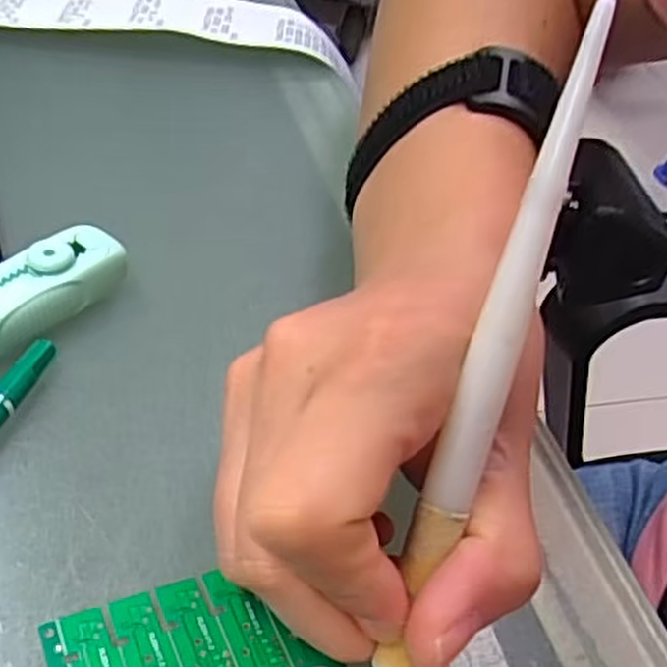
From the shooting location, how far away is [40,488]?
0.196 meters

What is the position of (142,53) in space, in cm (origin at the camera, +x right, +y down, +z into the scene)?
(-9.7, -13.3, 38.6)

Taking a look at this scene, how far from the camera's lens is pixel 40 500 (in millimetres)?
193

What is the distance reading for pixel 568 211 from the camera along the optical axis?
0.277m

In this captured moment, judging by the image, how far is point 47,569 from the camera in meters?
0.178

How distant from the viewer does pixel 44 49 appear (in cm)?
37.9

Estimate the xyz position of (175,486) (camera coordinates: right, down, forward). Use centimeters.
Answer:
(-4.6, 4.4, 20.5)

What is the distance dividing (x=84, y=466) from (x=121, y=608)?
0.162ft

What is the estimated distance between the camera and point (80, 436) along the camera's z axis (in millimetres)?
213

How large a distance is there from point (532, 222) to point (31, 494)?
14.3cm

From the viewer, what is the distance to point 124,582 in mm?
179

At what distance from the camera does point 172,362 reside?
0.243 metres

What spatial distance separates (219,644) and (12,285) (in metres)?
0.138

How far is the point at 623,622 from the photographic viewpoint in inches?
7.99

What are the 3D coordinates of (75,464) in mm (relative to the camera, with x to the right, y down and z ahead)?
(-77, 38, 205)

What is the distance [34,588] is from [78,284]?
107 mm
